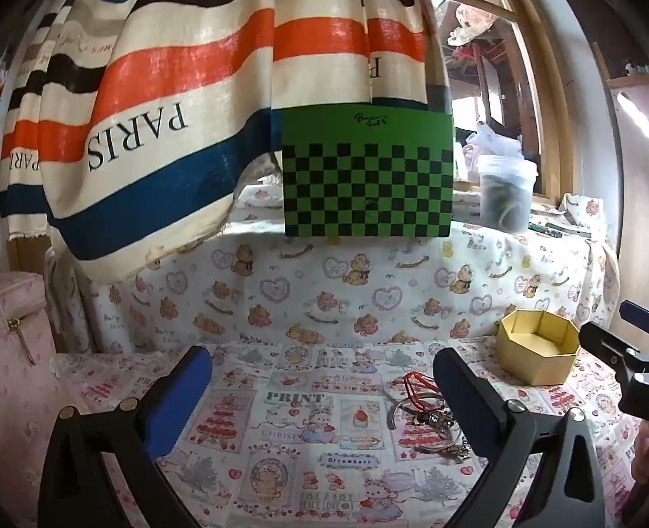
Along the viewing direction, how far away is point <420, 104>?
30.9 centimetres or so.

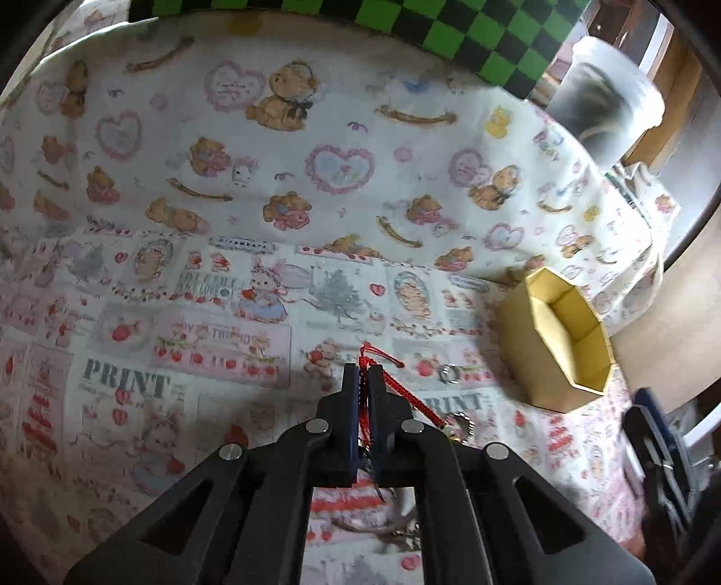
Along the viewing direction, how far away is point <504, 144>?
12.1 centimetres or so.

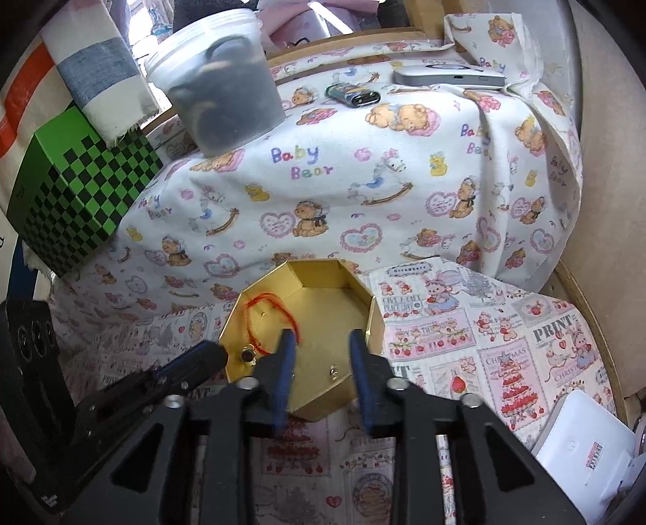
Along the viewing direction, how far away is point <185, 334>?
24.7 centimetres or so.

